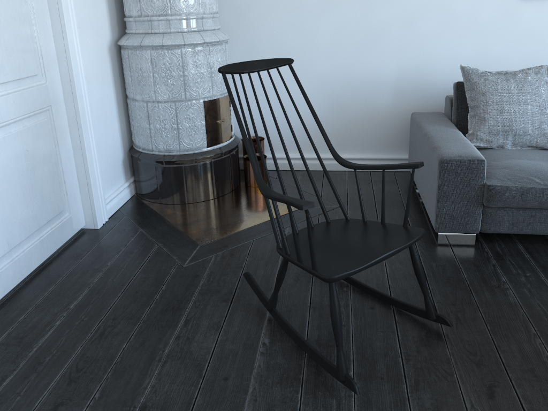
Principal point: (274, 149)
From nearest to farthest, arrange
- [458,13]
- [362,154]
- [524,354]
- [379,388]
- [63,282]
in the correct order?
1. [379,388]
2. [524,354]
3. [63,282]
4. [458,13]
5. [362,154]

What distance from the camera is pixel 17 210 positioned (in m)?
2.21

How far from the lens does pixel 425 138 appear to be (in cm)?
270

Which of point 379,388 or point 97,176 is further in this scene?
point 97,176

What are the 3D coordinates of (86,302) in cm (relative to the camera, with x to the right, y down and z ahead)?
(-83, 68, 209)

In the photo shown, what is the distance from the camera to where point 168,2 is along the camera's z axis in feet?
9.17

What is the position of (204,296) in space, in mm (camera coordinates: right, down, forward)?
(-312, 656, 2105)

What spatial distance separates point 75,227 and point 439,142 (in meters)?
2.09

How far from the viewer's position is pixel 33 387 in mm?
1626

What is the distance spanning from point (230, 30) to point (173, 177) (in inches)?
45.4

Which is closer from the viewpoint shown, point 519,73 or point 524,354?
point 524,354

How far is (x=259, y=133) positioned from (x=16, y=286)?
193 cm

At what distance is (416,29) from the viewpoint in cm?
323

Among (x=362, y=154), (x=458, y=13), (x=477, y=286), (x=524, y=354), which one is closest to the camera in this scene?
(x=524, y=354)

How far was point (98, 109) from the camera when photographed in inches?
112

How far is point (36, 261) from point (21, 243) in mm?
151

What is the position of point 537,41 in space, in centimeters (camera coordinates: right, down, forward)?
(176, -72, 315)

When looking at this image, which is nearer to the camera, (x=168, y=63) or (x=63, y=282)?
(x=63, y=282)

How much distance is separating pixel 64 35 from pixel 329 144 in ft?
4.97

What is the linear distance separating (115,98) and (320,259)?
197 centimetres

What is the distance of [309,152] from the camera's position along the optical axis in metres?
3.60

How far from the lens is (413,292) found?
6.80 feet

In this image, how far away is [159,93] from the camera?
2900 mm
